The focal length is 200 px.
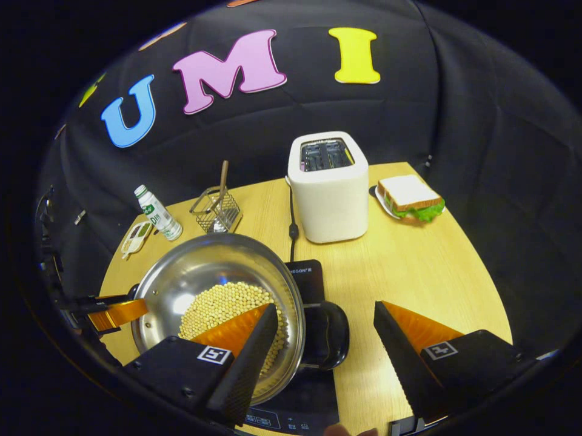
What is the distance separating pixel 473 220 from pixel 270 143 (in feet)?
2.883

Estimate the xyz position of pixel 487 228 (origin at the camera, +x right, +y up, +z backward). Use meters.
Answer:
(0.748, -0.040, -0.463)

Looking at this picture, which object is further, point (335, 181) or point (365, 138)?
point (365, 138)

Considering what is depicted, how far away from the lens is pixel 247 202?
56.5 centimetres

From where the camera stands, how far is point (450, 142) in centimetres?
53.1

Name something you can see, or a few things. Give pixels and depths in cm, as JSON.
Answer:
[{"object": "pot", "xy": [200, 266], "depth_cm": 27.4}, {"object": "plate", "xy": [383, 203], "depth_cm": 38.2}, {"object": "white toaster", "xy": [328, 188], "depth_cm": 26.5}, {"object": "cooktop", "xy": [309, 278], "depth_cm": 26.4}]

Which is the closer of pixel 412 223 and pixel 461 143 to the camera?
pixel 412 223

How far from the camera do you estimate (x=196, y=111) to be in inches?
21.24

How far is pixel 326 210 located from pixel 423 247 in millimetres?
196

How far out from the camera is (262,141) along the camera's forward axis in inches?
25.66

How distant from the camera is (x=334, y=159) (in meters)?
0.300

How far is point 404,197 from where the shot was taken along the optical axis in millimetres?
330

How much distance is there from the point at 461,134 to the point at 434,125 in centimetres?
14.1

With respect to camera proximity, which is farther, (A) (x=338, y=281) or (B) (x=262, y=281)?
(A) (x=338, y=281)

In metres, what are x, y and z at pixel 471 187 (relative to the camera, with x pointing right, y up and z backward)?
(0.692, 0.147, -0.504)

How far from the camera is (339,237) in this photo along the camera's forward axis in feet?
1.125

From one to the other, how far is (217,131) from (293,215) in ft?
1.558

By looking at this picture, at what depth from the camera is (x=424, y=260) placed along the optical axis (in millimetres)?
270
